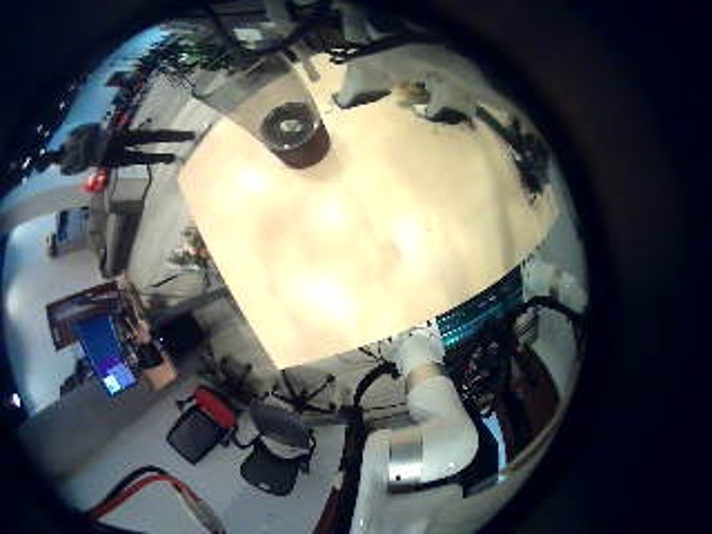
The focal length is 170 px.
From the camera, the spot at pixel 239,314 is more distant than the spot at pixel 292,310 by 1097 millimeters.
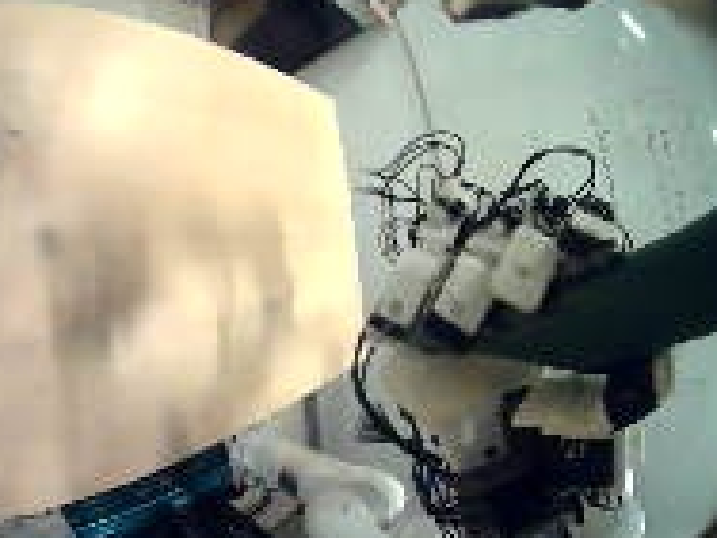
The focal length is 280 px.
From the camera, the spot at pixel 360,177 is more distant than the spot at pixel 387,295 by 1144 millimeters.
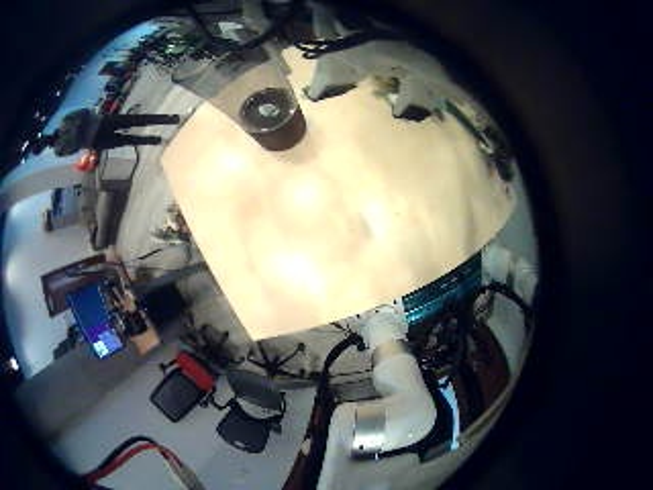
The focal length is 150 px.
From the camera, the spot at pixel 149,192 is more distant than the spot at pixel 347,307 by 1181 millimeters.
